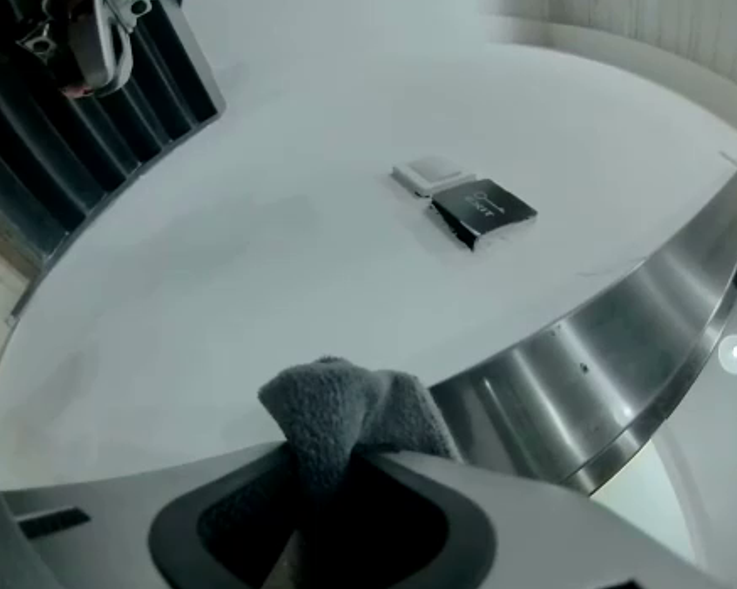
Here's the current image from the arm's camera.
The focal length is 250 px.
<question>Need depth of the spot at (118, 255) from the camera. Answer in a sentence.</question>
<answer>The distance from the camera to the spot at (118, 255) is 411mm.</answer>
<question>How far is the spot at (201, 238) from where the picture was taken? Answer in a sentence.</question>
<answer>Relative to the camera, the spot at (201, 238) sits at a depth of 340mm.</answer>
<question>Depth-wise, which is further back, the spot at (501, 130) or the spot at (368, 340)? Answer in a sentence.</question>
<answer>Comparing the spot at (368, 340) and the spot at (501, 130), the more distant object is the spot at (501, 130).</answer>
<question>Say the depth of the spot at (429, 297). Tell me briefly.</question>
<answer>Measured from the camera, the spot at (429, 297) is 203mm away.</answer>
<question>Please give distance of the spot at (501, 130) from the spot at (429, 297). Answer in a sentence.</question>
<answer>The vector from the spot at (501, 130) to the spot at (429, 297) has a length of 386mm.</answer>
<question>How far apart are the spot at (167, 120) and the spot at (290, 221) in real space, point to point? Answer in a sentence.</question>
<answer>In the real scene, the spot at (167, 120) and the spot at (290, 221) are separated by 1545mm, point to point.</answer>
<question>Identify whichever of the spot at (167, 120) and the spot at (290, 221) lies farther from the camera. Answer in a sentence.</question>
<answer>From the camera's viewpoint, the farther of the spot at (167, 120) and the spot at (290, 221) is the spot at (167, 120).</answer>
